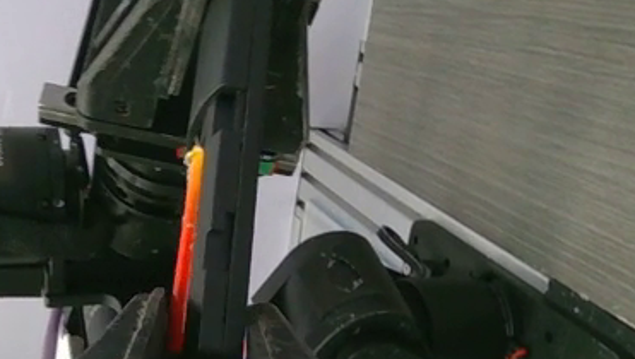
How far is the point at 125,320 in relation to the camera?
0.12 meters

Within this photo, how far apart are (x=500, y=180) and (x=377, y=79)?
0.17m

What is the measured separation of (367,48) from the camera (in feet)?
2.06

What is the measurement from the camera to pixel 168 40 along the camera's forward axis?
177mm

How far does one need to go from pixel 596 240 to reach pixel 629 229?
22 millimetres

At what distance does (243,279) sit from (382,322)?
0.26 m

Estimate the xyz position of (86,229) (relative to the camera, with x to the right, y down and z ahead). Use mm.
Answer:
(-96, 21, 297)

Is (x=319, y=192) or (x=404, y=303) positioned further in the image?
(x=319, y=192)

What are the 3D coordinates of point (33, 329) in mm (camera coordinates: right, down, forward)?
(-269, 142, 664)

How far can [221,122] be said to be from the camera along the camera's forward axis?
0.462 feet

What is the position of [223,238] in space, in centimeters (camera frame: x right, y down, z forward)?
(-1.7, 1.1, 13.0)

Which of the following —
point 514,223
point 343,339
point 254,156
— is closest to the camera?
point 254,156

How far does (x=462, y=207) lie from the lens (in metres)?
0.51

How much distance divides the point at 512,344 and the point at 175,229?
0.23 m

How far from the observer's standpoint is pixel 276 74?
184mm

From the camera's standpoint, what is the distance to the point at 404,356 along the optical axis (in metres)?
0.39

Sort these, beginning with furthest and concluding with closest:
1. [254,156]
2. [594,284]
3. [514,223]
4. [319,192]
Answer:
[319,192] → [514,223] → [594,284] → [254,156]

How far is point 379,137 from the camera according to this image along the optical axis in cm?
60.6

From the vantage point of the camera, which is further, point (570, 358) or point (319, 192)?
point (319, 192)

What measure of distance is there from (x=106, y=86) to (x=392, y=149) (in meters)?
0.41

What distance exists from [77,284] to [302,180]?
0.44m

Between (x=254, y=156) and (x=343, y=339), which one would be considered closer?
(x=254, y=156)

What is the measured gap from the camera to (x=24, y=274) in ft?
0.97
